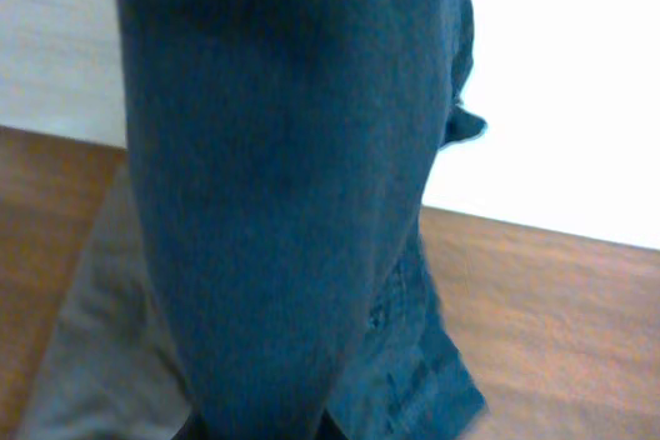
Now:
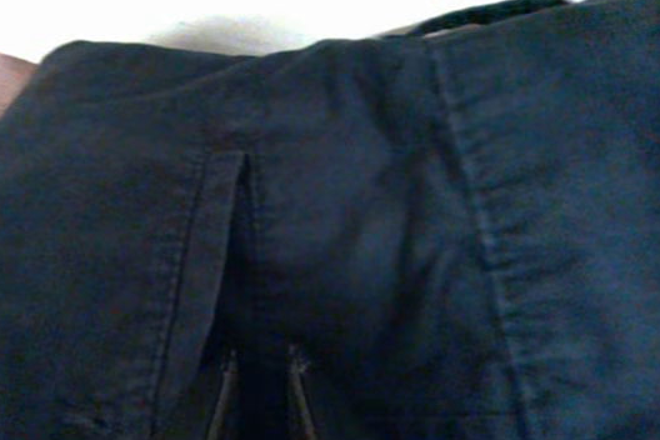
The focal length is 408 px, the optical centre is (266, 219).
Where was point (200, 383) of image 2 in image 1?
on the gripper
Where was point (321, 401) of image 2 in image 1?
on the gripper
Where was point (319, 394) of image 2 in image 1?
on the gripper
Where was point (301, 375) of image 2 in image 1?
on the gripper
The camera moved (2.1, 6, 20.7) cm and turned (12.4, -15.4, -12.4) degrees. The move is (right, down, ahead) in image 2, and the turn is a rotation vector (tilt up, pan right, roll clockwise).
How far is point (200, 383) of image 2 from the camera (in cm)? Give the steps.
In image 1: it moves with the camera, so can't triangulate
Depth by eye ≈ 7.2 cm
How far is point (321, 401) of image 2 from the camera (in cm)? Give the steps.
In image 1: it moves with the camera, so can't triangulate
Depth by eye ≈ 6.7 cm
